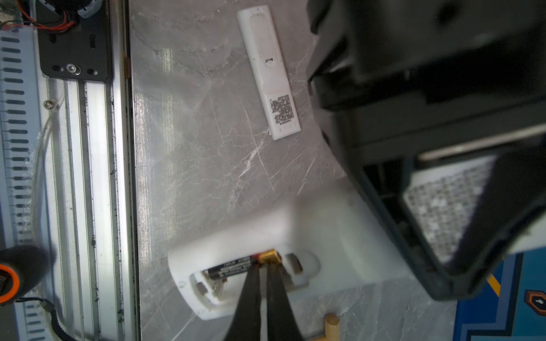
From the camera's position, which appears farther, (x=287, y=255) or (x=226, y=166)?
(x=226, y=166)

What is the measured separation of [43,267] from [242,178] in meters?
0.279

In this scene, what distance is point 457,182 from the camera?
0.068 m

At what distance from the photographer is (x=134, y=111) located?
26.5cm

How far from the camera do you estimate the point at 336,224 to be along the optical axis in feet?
0.262

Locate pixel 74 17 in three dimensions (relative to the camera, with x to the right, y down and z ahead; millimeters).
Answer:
(-231, -168, 230)

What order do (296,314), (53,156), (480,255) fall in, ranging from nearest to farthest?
(480,255) → (53,156) → (296,314)

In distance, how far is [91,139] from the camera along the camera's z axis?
0.841 feet

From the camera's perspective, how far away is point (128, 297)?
285 millimetres

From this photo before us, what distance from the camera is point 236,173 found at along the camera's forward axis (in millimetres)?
308

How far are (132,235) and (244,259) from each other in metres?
0.270

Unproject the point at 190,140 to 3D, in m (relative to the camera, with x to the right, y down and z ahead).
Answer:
(-0.113, -0.035, 0.287)

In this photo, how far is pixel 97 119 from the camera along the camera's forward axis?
257mm

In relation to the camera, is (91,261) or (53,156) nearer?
(53,156)

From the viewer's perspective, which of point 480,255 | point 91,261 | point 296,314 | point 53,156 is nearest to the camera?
point 480,255

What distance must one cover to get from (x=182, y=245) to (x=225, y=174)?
20.0cm

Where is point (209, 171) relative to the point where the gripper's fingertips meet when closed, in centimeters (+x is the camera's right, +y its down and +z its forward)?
(-8.8, -4.1, 20.3)

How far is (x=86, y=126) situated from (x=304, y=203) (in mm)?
316

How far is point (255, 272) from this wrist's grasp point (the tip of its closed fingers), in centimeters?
1.2

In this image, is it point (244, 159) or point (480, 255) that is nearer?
point (480, 255)

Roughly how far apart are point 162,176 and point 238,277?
23.0 cm

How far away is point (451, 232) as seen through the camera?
7.3cm

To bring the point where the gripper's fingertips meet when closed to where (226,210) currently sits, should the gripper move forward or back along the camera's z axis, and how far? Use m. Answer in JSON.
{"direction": "forward", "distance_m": 0.215}

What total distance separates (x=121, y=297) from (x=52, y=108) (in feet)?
0.855

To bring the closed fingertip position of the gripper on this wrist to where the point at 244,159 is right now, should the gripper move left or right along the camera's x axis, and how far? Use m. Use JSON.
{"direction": "left", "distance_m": 0.036}

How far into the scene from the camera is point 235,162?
30.6cm

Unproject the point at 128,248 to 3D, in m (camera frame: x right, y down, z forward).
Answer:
(-0.202, 0.114, 0.280)
